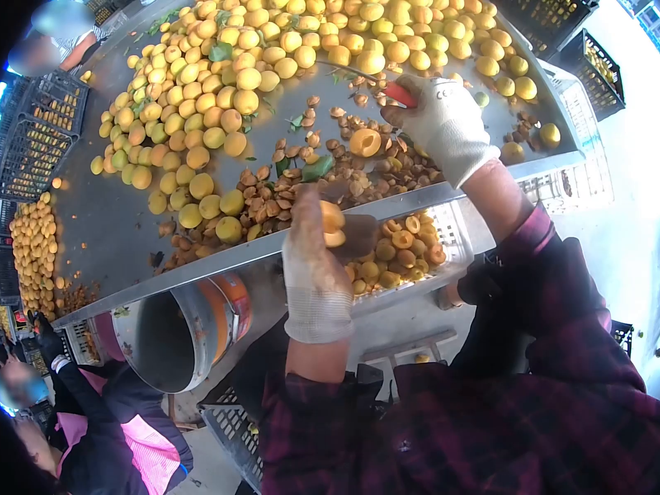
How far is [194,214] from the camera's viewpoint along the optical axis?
1.191ft

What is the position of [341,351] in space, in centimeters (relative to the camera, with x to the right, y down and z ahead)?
(1.0, 10.1, 23.1)

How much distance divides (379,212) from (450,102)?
0.163 meters

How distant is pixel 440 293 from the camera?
713 mm

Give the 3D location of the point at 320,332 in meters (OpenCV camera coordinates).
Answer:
(-0.009, 0.072, 0.206)

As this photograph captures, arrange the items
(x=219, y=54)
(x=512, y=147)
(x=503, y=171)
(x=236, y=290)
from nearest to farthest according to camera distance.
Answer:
(x=503, y=171) → (x=512, y=147) → (x=219, y=54) → (x=236, y=290)

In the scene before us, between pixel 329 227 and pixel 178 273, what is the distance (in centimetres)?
25.7

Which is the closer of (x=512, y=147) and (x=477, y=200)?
(x=477, y=200)

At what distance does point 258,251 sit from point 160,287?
19.7cm

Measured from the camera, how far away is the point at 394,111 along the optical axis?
0.249 m

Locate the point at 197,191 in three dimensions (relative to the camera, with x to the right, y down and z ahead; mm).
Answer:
(-222, -91, 371)

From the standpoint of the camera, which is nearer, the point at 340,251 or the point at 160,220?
the point at 340,251

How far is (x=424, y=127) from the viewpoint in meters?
0.213

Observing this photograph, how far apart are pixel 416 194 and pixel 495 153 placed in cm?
12.3

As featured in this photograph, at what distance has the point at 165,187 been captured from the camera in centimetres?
37.6

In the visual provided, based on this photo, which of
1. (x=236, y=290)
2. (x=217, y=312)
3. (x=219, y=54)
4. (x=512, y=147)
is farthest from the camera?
(x=236, y=290)

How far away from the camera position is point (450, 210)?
493 millimetres

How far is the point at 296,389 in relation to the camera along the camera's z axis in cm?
21.9

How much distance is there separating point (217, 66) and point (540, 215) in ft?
1.881

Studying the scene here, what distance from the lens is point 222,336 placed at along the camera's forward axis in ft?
1.870

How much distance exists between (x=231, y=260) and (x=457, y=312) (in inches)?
28.64

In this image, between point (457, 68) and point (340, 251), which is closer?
point (340, 251)

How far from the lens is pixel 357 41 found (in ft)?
1.121
